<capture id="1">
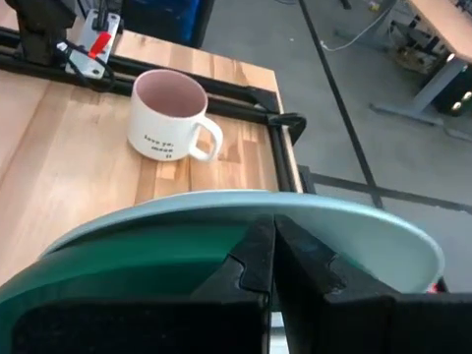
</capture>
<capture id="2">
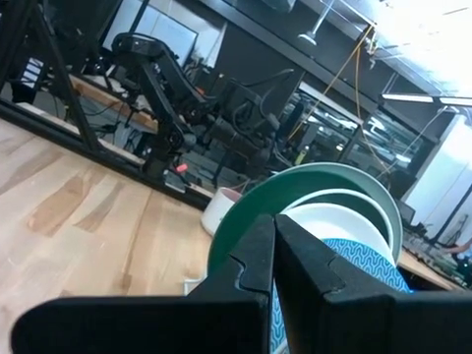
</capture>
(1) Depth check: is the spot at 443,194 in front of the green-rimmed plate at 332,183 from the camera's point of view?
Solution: no
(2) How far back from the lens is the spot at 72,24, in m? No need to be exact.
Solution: The depth is 2.5 m.
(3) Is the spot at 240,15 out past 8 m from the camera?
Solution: no
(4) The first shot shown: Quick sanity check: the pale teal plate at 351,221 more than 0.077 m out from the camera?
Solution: yes
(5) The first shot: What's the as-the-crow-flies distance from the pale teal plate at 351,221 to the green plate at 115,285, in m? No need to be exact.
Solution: Around 0.1 m, point to point.
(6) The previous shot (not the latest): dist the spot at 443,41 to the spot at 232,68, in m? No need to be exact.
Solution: They're about 2.0 m apart.
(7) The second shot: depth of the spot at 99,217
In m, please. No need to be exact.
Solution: Roughly 0.5 m from the viewpoint.
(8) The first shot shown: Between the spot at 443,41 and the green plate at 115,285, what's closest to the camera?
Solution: That's the green plate at 115,285.
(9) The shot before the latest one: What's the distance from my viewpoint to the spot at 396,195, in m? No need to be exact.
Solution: About 2.0 m.
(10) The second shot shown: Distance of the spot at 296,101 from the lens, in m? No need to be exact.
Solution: Depth: 4.5 m.
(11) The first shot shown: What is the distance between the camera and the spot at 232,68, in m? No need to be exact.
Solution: 0.7 m or so.
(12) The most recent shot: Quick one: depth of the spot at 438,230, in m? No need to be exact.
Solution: Maybe 3.8 m.
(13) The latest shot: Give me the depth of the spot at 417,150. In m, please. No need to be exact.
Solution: I'd estimate 4.5 m.
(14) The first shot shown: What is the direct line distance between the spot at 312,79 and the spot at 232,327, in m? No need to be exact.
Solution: The distance is about 2.7 m.
